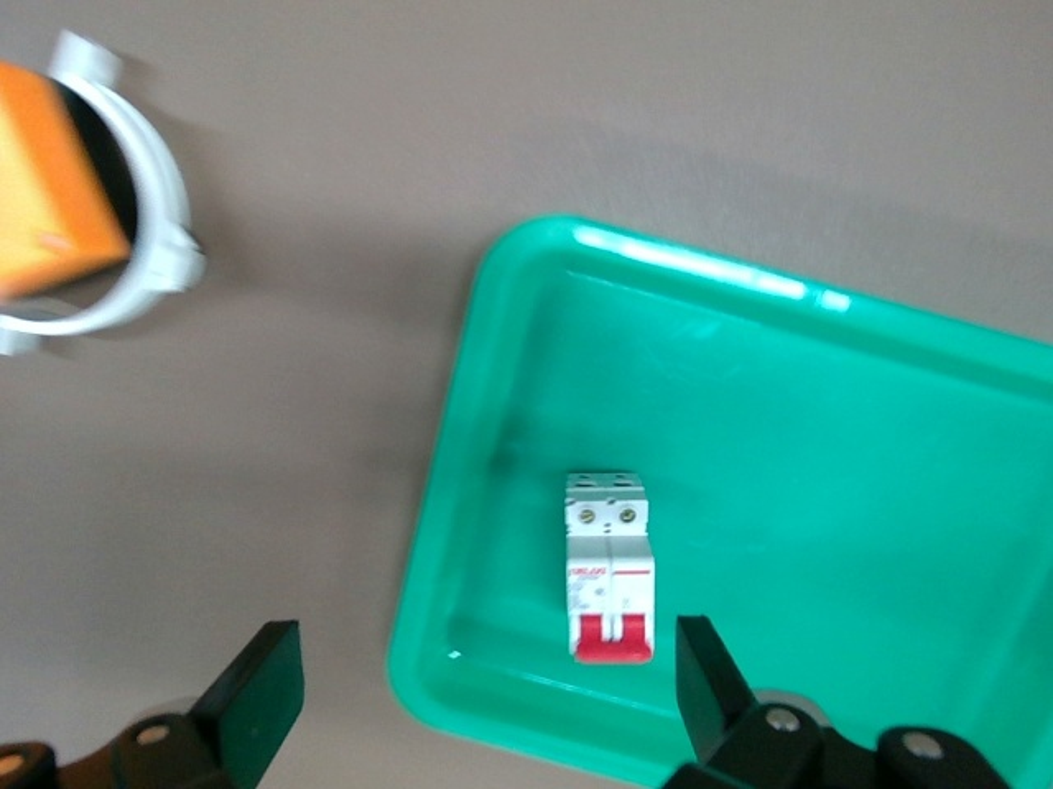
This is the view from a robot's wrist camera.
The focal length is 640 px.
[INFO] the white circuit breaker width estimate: 1.4 in
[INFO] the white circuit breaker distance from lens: 10.8 in
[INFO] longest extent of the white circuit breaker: 3.3 in
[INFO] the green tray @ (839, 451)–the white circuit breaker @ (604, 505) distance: 4.8 in
